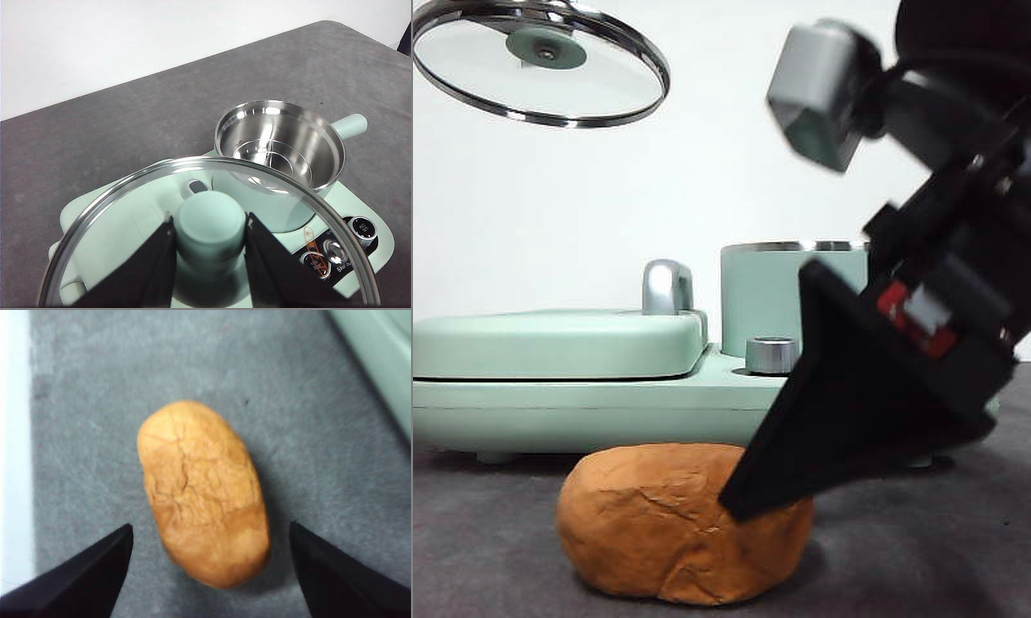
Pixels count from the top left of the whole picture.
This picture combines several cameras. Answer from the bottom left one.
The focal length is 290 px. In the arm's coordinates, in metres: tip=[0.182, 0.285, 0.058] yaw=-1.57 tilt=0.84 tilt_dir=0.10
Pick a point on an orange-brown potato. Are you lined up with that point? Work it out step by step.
Orange-brown potato: pixel (202, 490)
Going straight down, the gripper lands at: (213, 532)
Offset right in the image ~ -0.004 m
Offset up in the image ~ 0.015 m
Image right, in the arm's axes = (cos(yaw), sin(yaw)) = (cos(-1.57), sin(-1.57)) = (0.001, -1.000)
Image up, in the arm's axes = (-sin(yaw), cos(yaw)) = (1.000, 0.001)
Move = offset right * image right + offset up * image up = -0.004 * (0.001, -1.000) + 0.015 * (1.000, 0.001) = (0.015, 0.004) m
New position = tip + move = (0.182, 0.285) + (0.015, 0.004) = (0.197, 0.289) m
Length of the move = sqrt(0.015**2 + 0.004**2) = 0.016 m
Lined up (within 0.02 m)? 0.016 < 0.02, so yes
